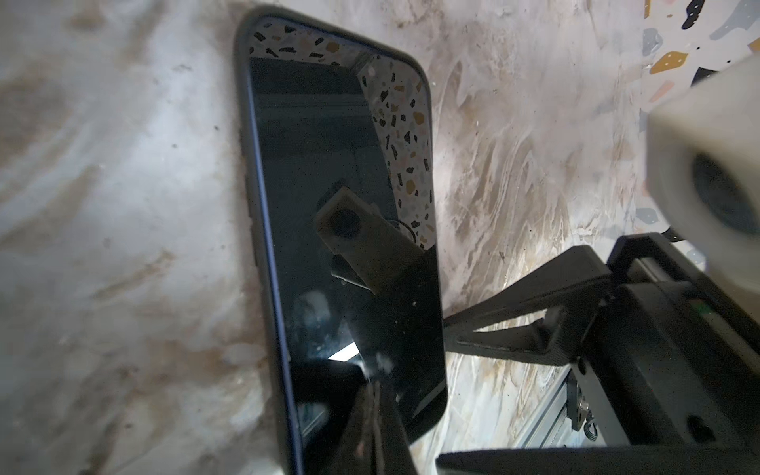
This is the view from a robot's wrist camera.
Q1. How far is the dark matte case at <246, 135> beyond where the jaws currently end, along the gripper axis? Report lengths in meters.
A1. 0.026 meters.

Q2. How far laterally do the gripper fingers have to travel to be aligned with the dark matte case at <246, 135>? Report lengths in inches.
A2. Left 1.5 inches.

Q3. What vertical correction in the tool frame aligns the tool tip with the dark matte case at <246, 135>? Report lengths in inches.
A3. Up 3.2 inches.

